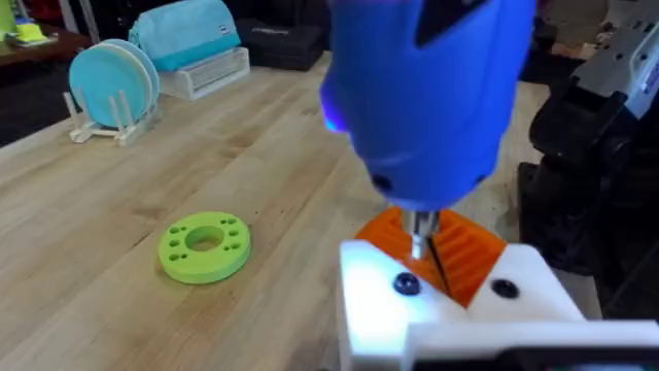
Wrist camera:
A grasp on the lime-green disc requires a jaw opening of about 89 mm.
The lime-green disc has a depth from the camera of 394 mm.
